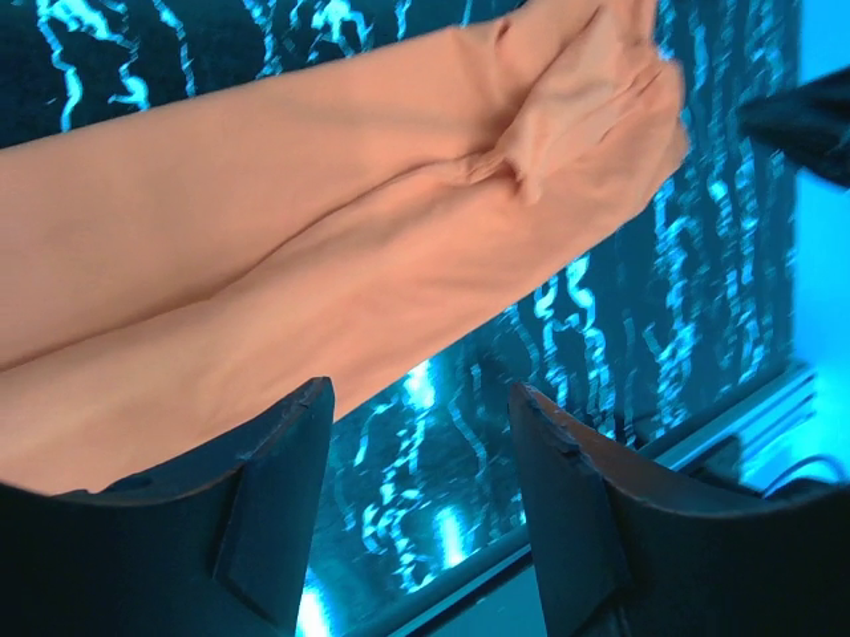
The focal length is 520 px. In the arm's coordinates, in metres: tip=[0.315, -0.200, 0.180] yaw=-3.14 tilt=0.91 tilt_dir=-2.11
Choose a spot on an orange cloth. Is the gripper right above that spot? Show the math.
Orange cloth: pixel (214, 251)
Where the gripper would land: (255, 323)
Error right in the image ≈ -0.021 m
Error up in the image ≈ 0.040 m
Image right, in the arm's axes = (cos(yaw), sin(yaw)) = (cos(-3.14), sin(-3.14)) = (-1.000, -0.002)
Image up, in the arm's axes = (-sin(yaw), cos(yaw)) = (0.002, -1.000)
Move = error right × image right + error up × image up = -0.021 × (-1.000, -0.002) + 0.040 × (0.002, -1.000) = (0.021, -0.040) m
Target = tip + move = (0.315, -0.200) + (0.021, -0.040) = (0.336, -0.240) m
Length of the move = √(0.021² + (-0.040)²) = 0.045 m
Lined up (within 0.02 m)? 0.045 ≥ 0.02, so no
